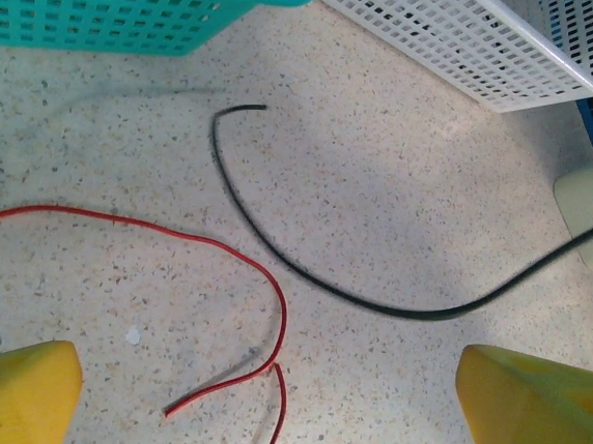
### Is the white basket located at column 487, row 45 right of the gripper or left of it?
right

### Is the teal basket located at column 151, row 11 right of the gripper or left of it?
left

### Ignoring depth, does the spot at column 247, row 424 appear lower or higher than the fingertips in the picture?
Lower

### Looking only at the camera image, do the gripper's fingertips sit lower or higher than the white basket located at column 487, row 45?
Lower

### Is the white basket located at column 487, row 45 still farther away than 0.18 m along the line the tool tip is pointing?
Yes

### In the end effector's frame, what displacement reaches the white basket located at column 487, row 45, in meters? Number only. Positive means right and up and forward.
(0.184, 0.050, 0.302)

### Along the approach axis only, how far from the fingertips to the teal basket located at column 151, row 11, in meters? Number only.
0.159

